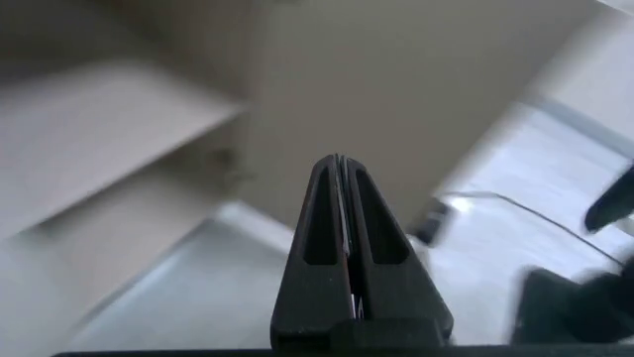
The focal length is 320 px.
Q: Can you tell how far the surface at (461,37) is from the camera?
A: Estimated at 39.5 cm.
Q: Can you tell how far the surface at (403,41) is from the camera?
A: Estimated at 42.5 cm.
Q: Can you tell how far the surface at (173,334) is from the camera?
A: Estimated at 67.1 cm.
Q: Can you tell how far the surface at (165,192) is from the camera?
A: Estimated at 73.5 cm.
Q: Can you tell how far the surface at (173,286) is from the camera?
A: Estimated at 72.6 cm.
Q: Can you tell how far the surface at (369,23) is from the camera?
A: Estimated at 42.8 cm.
